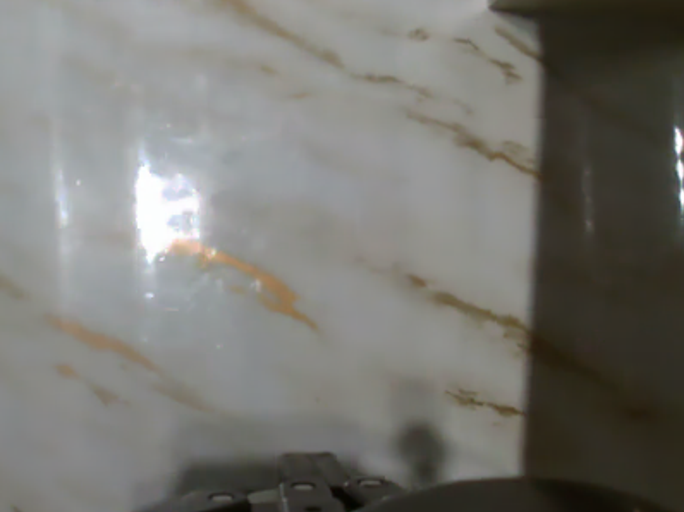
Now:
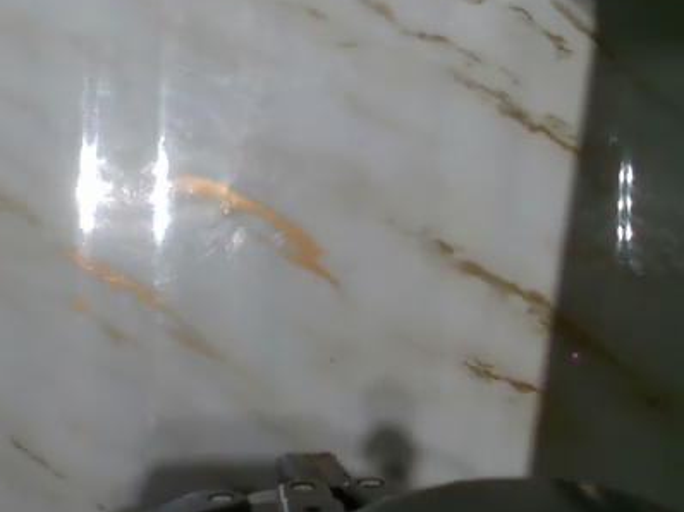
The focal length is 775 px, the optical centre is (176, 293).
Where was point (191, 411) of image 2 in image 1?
[185, 464]
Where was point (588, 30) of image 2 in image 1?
[534, 53]
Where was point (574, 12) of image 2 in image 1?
[519, 38]
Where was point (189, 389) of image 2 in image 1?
[181, 442]
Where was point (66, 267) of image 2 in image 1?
[50, 335]
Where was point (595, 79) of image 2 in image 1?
[547, 103]
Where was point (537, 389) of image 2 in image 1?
[520, 412]
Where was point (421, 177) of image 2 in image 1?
[387, 215]
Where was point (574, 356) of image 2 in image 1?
[556, 376]
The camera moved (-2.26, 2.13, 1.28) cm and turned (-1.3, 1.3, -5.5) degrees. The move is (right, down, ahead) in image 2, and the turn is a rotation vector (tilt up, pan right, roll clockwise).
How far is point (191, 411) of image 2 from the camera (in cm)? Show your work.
In image 1: (185, 464)
Lens distortion: small
With the camera's turn undone = (185, 464) rotated by (1.3, -1.3, 5.5) degrees = (152, 445)
Disparity in x = 152 - 191 = -39 px
Pixels from centre = 152 - 176 = -24 px
Depth = (focal length × move right - pixels from centre × move ahead) / disparity = (775 × (-2.26) - (-24) × 1.28) / (-39) = (-1751.5 - (-30.72)) / (-39) = -1720.78 / (-39) = 44.1 cm
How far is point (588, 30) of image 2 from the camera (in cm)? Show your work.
In image 1: (534, 53)
Lens distortion: small
With the camera's turn undone = (534, 53) rotated by (1.3, -1.3, 5.5) degrees = (537, 71)
Disparity in x = 537 - 588 = -51 px
Pixels from centre = 537 - 176 = 361 px
Depth = (focal length × move right - pixels from centre × move ahead) / disparity = (775 × (-2.26) - 361 × 1.28) / (-51) = (-1751.5 - 462.08) / (-51) = -2213.58 / (-51) = 43.4 cm
